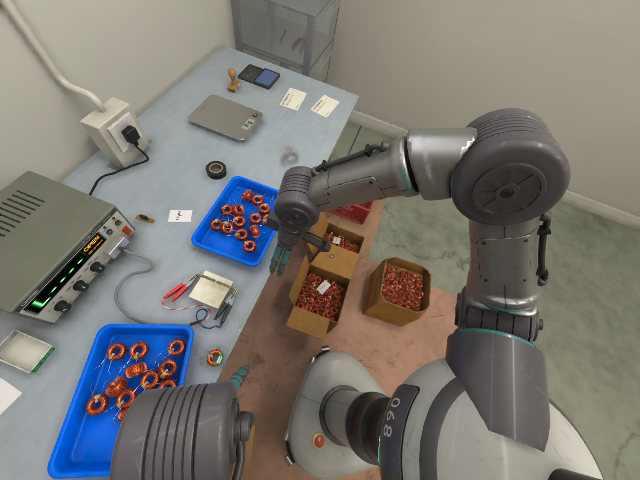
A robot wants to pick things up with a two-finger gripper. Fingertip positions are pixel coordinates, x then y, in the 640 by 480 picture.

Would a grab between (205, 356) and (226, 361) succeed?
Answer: Yes

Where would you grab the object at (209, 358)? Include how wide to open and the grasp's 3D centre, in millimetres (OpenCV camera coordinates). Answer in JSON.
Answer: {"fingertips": [[208, 371], [223, 345]], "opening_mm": 59, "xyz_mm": [-236, 270, 610]}

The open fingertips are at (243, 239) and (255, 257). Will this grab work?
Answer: No

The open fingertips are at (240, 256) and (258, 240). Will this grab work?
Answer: No

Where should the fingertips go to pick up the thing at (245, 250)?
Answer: [[238, 250], [260, 246]]

